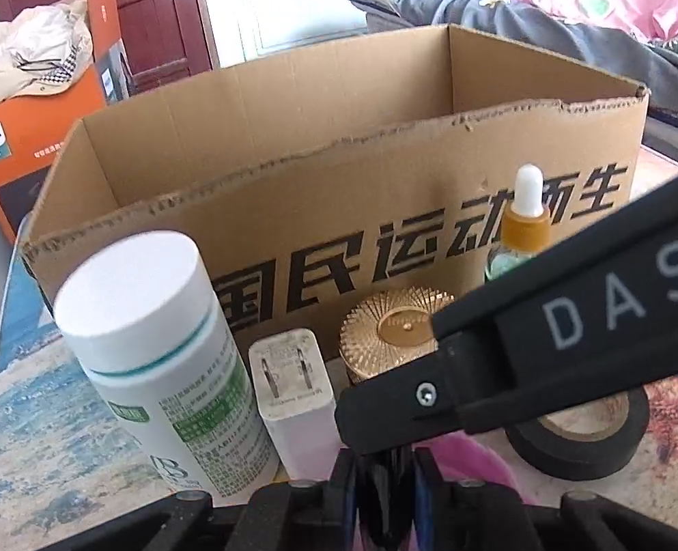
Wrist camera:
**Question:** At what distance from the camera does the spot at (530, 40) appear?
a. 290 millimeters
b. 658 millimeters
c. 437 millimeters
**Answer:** b. 658 millimeters

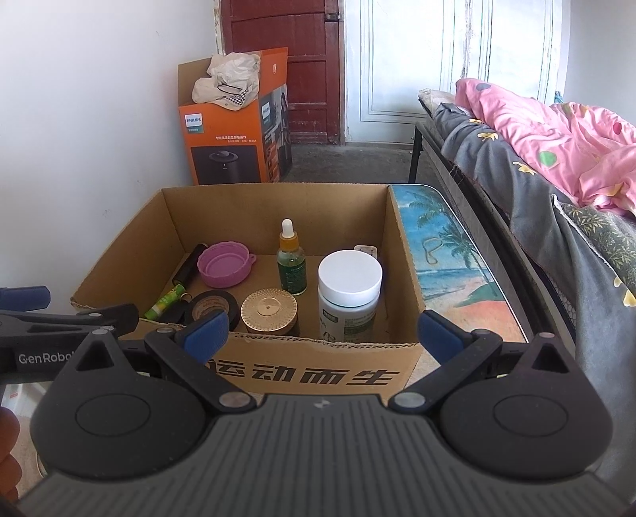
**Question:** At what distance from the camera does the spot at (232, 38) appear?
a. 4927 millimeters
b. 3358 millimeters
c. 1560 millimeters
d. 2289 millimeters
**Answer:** c. 1560 millimeters

